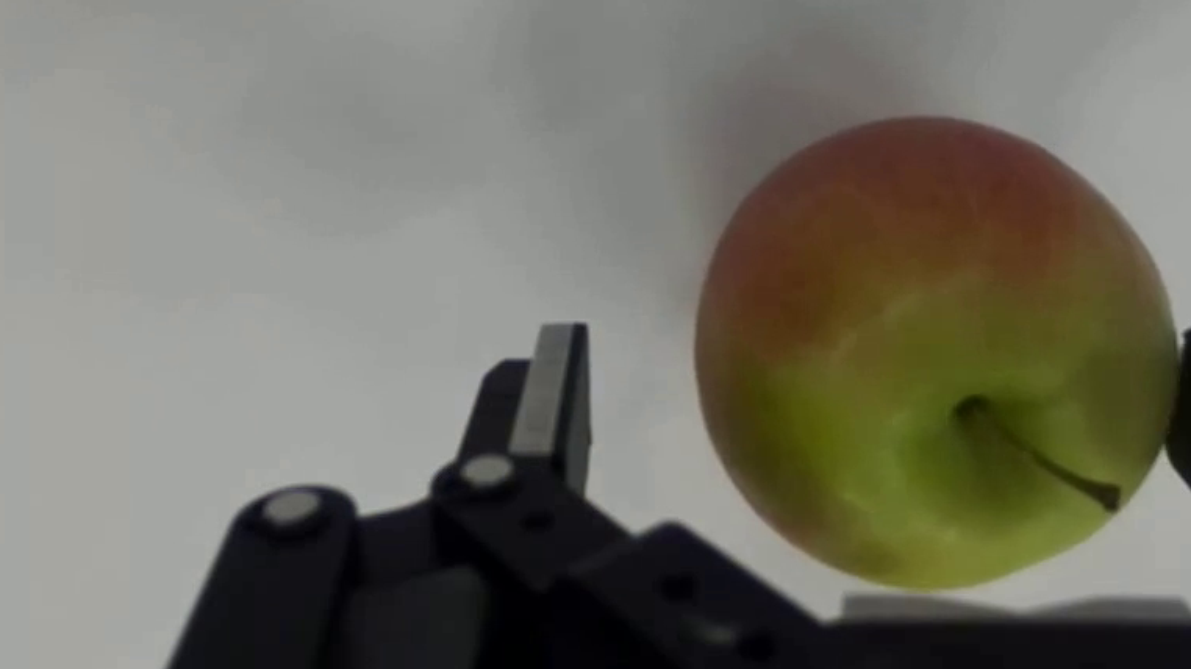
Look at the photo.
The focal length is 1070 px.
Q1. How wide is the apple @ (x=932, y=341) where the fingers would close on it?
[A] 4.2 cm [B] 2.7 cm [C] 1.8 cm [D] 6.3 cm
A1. [D]

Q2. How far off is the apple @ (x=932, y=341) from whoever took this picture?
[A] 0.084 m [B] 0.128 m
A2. [B]

